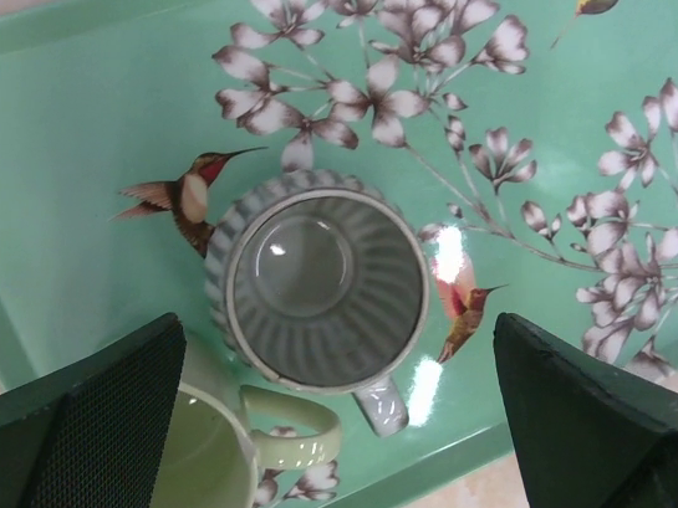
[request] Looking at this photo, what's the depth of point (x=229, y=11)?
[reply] 26.9 centimeters.
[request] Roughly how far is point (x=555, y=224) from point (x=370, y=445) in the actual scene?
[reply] 17.4 centimeters.
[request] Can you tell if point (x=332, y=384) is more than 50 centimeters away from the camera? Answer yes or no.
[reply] No.
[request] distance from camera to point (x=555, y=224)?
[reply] 32.7 centimeters.
